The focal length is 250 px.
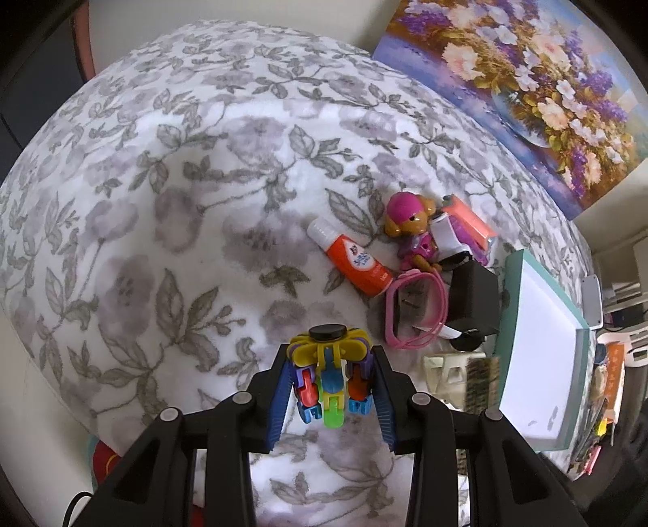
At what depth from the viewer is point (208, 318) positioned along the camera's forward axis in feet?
0.531

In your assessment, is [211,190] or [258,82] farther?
[258,82]

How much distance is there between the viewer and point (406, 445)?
61 millimetres

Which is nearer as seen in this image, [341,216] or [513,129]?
[341,216]

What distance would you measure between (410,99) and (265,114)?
24.1 cm

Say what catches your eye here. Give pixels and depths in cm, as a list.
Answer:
- colourful toy (329, 377): 9.3 cm

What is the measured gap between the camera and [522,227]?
0.288 meters

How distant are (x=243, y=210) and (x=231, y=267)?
0.049 meters

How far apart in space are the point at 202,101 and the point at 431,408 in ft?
1.115

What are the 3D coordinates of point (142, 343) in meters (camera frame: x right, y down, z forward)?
(-0.138, 0.043, 0.143)

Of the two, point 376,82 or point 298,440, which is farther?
point 376,82

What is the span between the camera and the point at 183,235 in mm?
170

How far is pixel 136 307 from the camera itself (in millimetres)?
148

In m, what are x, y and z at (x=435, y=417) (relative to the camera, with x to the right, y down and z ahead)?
(0.033, 0.040, 0.063)

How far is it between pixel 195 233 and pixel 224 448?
16.6 centimetres

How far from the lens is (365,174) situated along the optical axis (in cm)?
22.8

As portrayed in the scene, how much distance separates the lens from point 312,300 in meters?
0.184

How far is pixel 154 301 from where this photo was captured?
153mm
